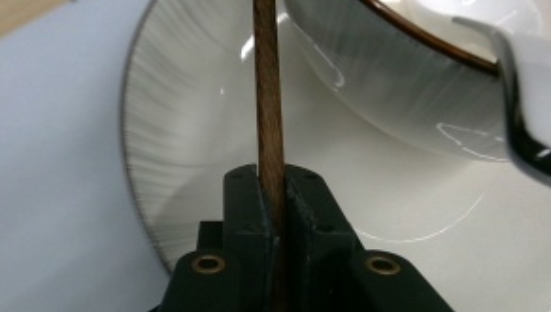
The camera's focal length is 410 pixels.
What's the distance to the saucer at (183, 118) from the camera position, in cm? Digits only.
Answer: 13.2
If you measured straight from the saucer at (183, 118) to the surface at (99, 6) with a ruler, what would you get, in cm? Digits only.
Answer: 7.5
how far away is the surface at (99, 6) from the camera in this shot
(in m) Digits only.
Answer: 0.167
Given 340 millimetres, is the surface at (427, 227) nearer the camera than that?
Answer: Yes
